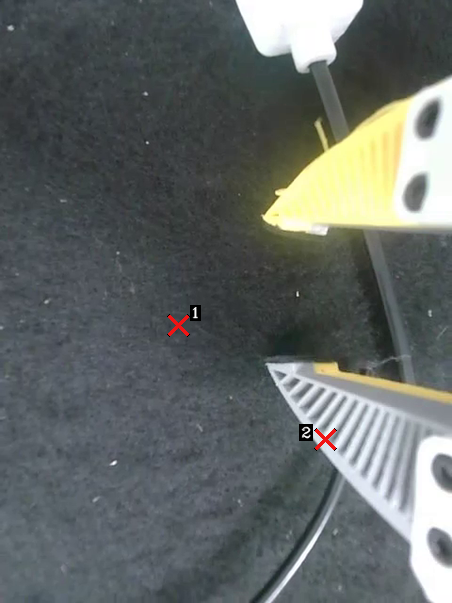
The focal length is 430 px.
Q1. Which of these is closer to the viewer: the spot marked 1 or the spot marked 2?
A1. spot marked 2

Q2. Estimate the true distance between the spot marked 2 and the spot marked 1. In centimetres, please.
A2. 4.8

